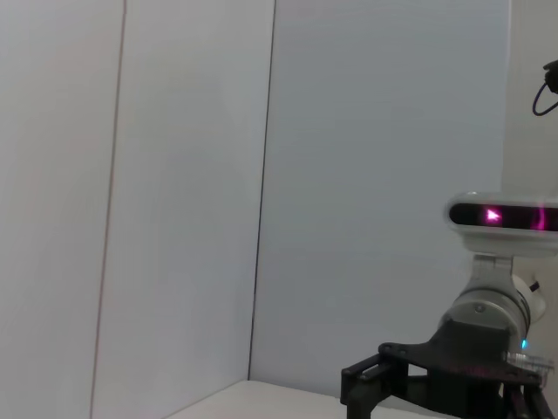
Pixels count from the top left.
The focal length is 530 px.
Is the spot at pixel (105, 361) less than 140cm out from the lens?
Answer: yes
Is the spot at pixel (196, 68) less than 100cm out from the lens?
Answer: yes
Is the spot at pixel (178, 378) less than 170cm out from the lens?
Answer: yes
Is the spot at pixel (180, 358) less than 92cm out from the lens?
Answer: yes
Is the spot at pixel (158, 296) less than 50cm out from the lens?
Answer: no
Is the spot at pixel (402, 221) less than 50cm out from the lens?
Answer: no
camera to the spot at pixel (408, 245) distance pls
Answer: 81.6cm
